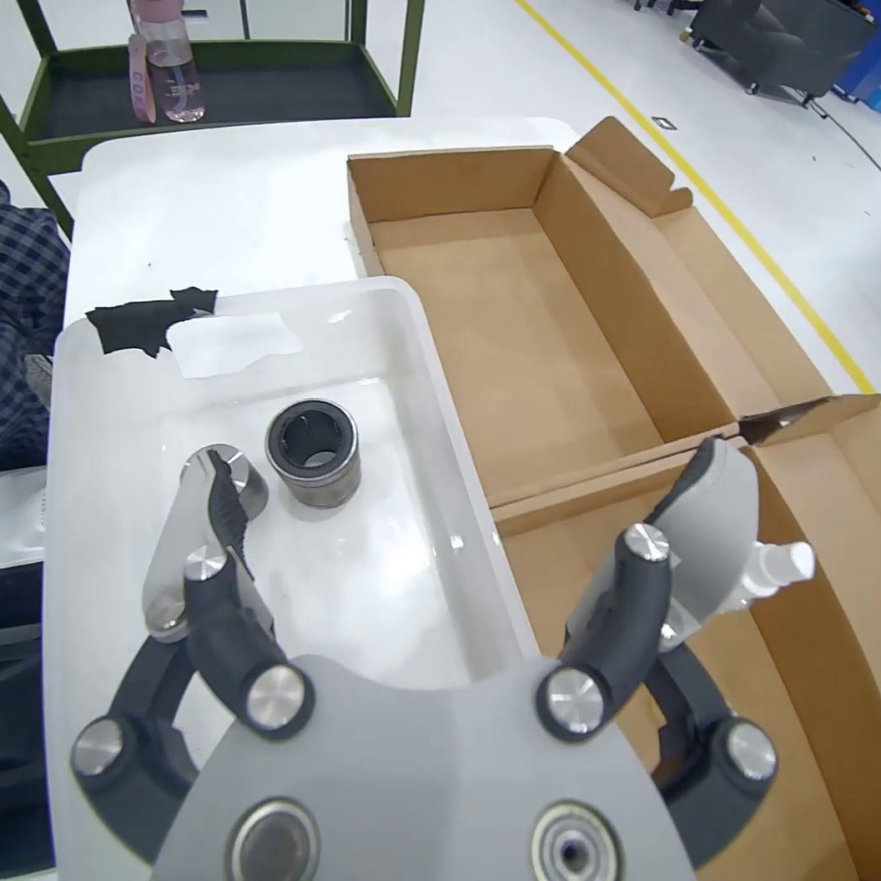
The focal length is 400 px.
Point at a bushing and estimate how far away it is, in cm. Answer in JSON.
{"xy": [315, 451], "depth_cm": 26.8}
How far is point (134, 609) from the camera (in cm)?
23.6
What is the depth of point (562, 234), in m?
0.404
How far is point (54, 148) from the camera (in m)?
0.581
